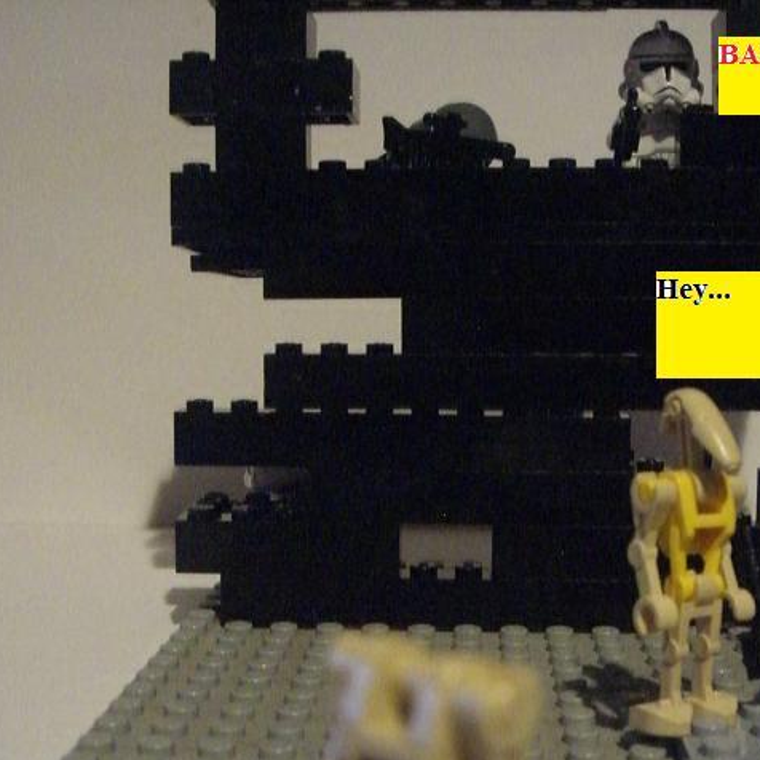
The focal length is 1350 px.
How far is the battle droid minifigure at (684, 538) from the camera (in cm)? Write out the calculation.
Opposite edges: (682, 387), (686, 735)
Real size ≈ 4.7 cm
Size in the image = √((686 − 682)² + (735 − 387)²) = 348 px
Distance from the camera = focal length × real size / size in the image = 1350 × 4.7 / 348 = 18.2 cm
